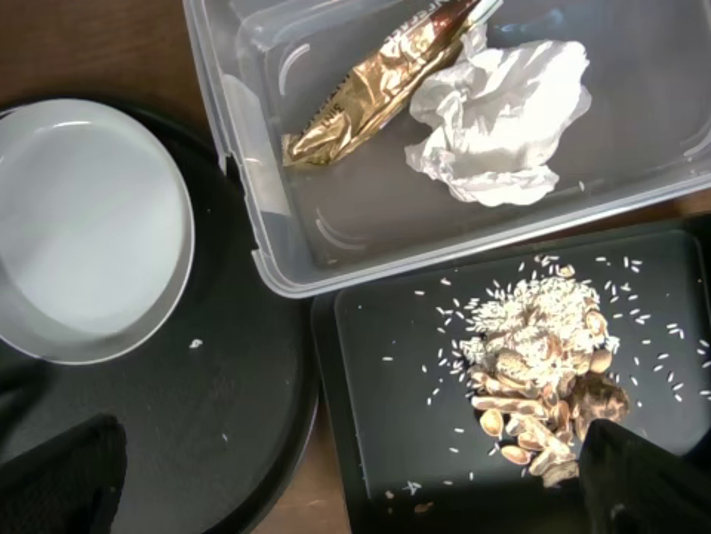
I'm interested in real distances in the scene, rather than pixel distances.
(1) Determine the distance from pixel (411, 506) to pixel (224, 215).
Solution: The distance is about 0.25 meters.
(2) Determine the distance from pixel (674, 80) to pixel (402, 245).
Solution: The distance is about 0.21 meters.
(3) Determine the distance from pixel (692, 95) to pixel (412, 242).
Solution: The distance is about 0.21 meters.
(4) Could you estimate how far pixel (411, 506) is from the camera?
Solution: Estimated at 0.34 meters.
